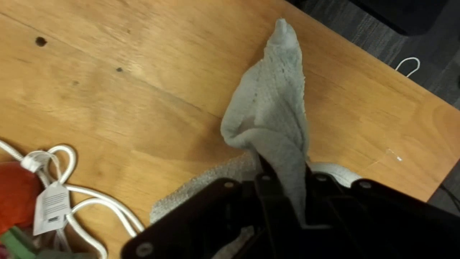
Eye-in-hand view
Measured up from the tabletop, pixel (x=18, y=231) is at 52mm.
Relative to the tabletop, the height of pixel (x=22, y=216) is 50mm.
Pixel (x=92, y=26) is 0mm above the tabletop.
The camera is 299mm above the tabletop.
